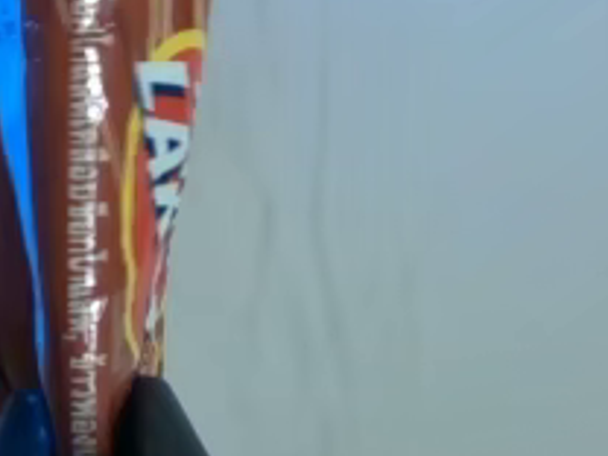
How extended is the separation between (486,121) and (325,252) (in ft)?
0.231

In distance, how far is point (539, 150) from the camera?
0.307 m

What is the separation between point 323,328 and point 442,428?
93mm

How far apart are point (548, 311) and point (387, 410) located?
0.264 feet

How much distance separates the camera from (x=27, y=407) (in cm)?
8.4

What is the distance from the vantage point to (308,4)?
250mm

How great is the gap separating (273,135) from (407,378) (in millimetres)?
147

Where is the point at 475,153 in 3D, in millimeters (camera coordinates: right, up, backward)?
(49, 23, -303)

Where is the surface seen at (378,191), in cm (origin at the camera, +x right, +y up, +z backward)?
(2.2, 1.2, -31.0)

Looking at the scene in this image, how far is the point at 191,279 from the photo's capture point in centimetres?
33.1

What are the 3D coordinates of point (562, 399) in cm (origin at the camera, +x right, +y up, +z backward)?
(9.8, -6.6, -42.1)

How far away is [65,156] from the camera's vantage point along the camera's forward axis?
0.244 feet

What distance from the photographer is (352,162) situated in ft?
0.978

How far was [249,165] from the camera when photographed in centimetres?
29.2

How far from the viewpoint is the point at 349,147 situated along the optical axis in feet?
0.962

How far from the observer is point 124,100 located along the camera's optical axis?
7.6 centimetres
